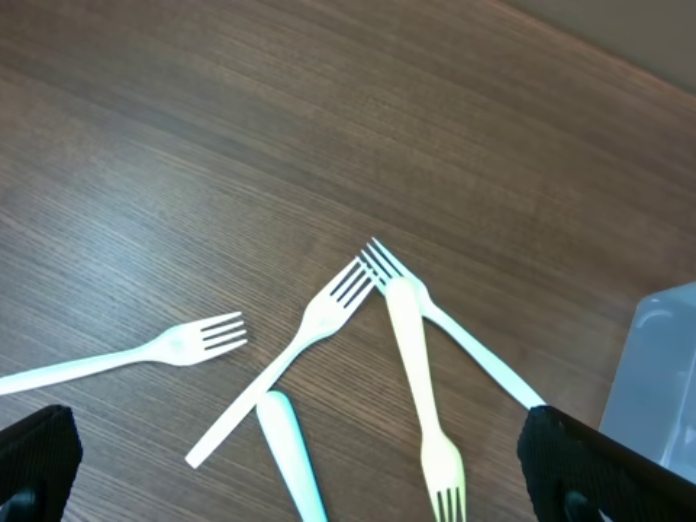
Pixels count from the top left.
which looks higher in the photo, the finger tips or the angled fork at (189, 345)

In the photo, the angled fork at (189, 345) appears higher than the finger tips.

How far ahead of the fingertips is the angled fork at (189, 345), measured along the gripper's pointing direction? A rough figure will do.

The angled fork at (189, 345) is 18 centimeters ahead.

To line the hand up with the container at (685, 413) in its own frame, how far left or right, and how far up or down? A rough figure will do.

You'd move 21 centimeters right and 12 centimeters down.

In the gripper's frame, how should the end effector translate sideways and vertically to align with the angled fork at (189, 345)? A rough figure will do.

Shift 7 centimeters left and 11 centimeters down.

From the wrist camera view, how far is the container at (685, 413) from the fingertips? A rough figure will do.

It's 28 centimeters.

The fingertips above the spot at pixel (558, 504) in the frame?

Yes.

